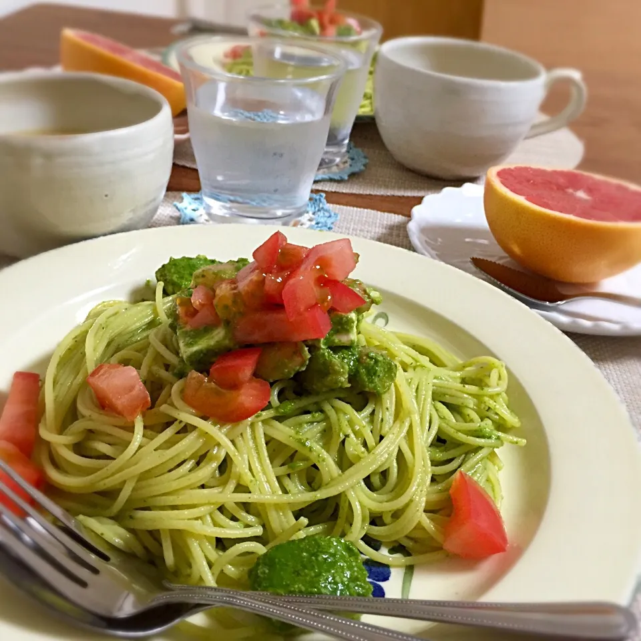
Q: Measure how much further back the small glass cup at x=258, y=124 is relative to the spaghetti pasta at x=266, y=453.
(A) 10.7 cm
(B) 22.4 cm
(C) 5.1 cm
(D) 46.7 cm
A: (A) 10.7 cm
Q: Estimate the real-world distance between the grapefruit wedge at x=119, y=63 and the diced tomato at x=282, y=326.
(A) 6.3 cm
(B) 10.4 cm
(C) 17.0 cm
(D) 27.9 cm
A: (D) 27.9 cm
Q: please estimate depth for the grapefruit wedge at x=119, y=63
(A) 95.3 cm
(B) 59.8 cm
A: (B) 59.8 cm
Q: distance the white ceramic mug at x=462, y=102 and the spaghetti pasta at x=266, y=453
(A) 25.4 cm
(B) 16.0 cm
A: (A) 25.4 cm
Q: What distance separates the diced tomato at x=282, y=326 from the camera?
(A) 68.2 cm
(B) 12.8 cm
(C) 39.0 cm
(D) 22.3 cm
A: (C) 39.0 cm
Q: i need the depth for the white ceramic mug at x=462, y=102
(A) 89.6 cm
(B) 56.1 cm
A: (B) 56.1 cm
